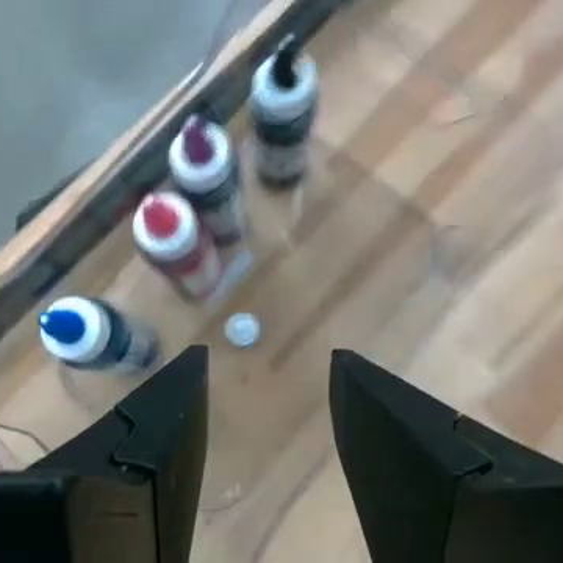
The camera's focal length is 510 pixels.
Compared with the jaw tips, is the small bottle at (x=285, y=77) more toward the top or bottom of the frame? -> The small bottle at (x=285, y=77) is nearer the top of the frame than the jaw tips.
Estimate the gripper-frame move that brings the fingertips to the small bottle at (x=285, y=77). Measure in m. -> 0.015 m to the right, 0.067 m up and 0.166 m forward to get there.
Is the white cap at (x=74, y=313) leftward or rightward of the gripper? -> From what I can see, left.
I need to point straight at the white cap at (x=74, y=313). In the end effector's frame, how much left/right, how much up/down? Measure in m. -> The in-plane displacement from the gripper axis to the white cap at (x=74, y=313) amounts to 0.079 m to the left and 0.030 m down.
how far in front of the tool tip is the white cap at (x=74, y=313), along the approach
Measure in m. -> 0.105 m in the pointing direction.
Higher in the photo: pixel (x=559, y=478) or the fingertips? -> In the photo, the fingertips appear higher than pixel (x=559, y=478).
